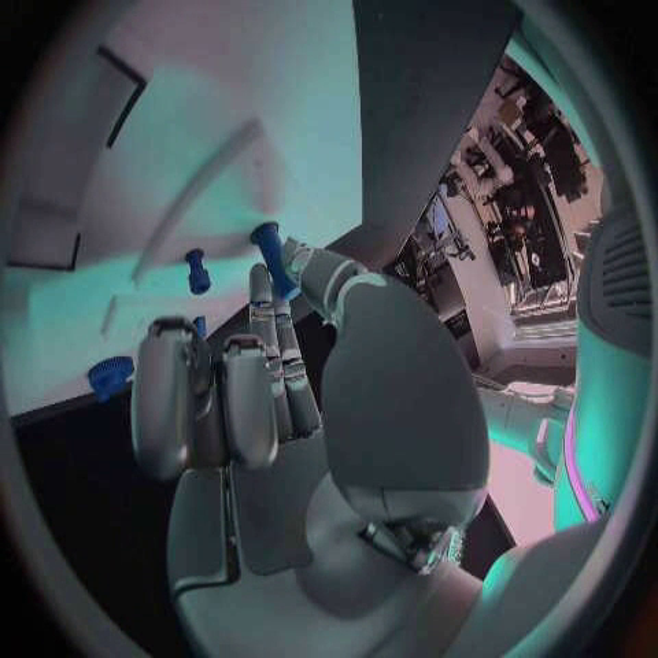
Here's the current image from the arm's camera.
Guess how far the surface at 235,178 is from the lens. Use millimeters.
76
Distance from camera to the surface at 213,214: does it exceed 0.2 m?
no
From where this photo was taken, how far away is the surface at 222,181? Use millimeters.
73
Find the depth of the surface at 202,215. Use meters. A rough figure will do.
0.08
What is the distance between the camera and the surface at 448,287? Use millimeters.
1284
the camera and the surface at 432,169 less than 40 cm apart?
yes
